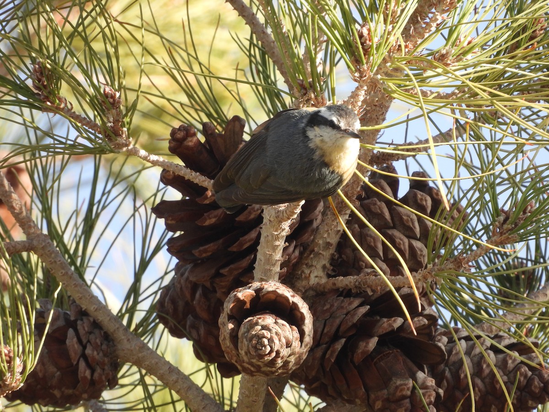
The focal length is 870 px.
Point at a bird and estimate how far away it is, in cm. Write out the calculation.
Position in the image: (291, 158)
Opposite edges: (216, 194), (359, 126)
Size in pixels = sqrt((359 - 216)^2 + (194 - 126)^2) = 158 px
Physical size ≈ 9.0 cm
Depth = focal length * physical size / size in pixels = 870 * 9.0 / 158 = 49.6 cm
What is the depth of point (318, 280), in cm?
52.9
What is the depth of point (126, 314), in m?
0.58
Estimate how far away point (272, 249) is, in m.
0.48
